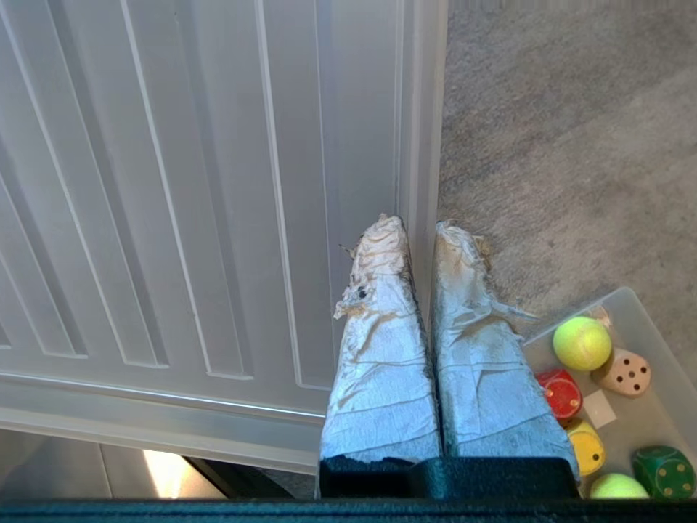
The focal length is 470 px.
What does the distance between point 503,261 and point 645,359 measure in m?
0.218

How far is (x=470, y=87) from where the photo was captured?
2.152 feet

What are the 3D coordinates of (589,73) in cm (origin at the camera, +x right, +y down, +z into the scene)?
(34.4, -26.7, 64.4)

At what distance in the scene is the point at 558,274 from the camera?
1.985ft

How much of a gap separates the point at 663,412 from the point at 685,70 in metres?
0.476

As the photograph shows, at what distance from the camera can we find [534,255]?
0.611 metres

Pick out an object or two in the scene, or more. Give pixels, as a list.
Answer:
- clear box (685, 425)

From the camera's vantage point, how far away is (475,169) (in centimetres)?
63.5

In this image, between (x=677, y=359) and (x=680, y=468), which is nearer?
(x=680, y=468)

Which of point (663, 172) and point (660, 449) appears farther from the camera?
point (663, 172)

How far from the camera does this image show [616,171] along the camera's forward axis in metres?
0.619

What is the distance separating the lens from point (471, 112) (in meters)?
0.649

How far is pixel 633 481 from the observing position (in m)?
0.523

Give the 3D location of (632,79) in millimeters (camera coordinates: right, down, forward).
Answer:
(402, -258, 637)

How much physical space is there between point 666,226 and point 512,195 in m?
0.211

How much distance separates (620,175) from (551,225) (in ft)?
0.398

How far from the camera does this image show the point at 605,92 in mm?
637
